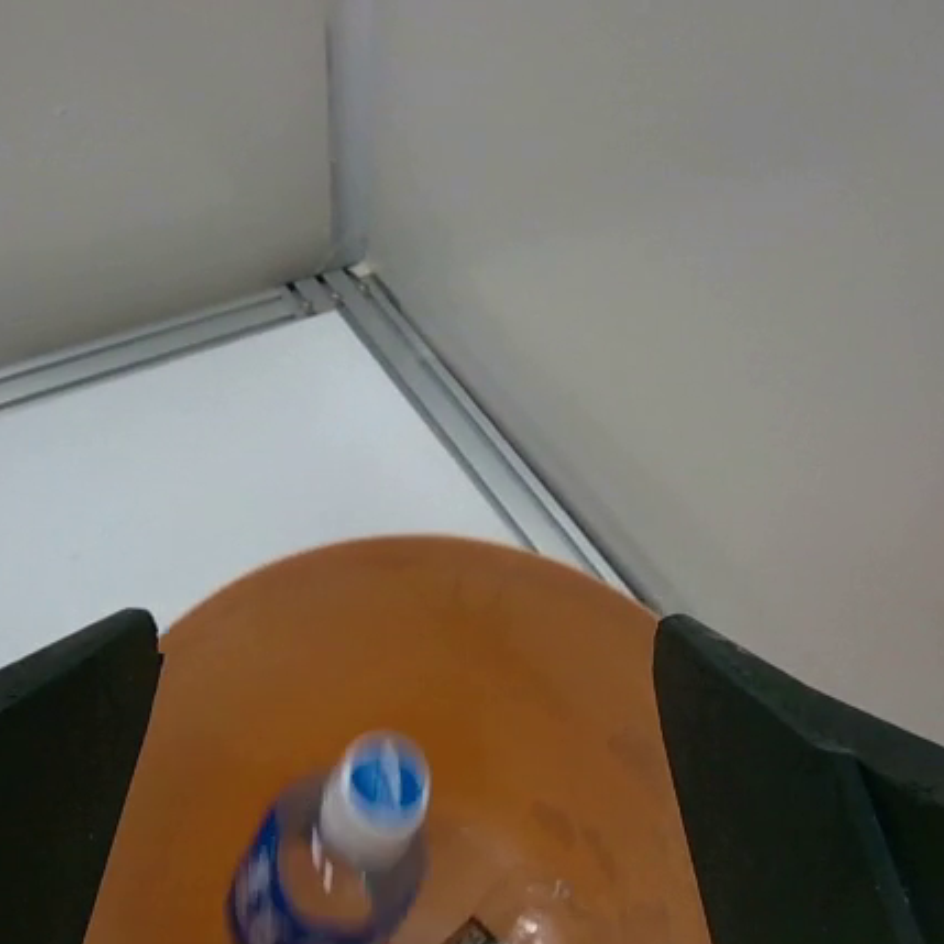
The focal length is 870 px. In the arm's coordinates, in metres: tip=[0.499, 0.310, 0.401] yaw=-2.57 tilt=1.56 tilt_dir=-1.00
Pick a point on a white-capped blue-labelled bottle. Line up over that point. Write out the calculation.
White-capped blue-labelled bottle: pixel (331, 874)
Spot straight below the gripper: (363, 907)
Error right in the picture ≈ -0.011 m
Error up in the picture ≈ 0.008 m
Picture right, in the arm's axes = (cos(yaw), sin(yaw)) = (cos(-2.57), sin(-2.57)) = (-0.841, -0.541)
Picture up, in the arm's axes = (-sin(yaw), cos(yaw)) = (0.541, -0.841)
Move = error right · picture right + error up · picture up = -0.011 · (-0.841, -0.541) + 0.008 · (0.541, -0.841) = (0.014, -0.001) m
Target = tip + move = (0.499, 0.310) + (0.014, -0.001) = (0.513, 0.309) m
Distance to move = √(0.014² + (-0.001)²) = 0.014 m
Lined up already (within 0.02 m)? 0.014 < 0.02, so yes
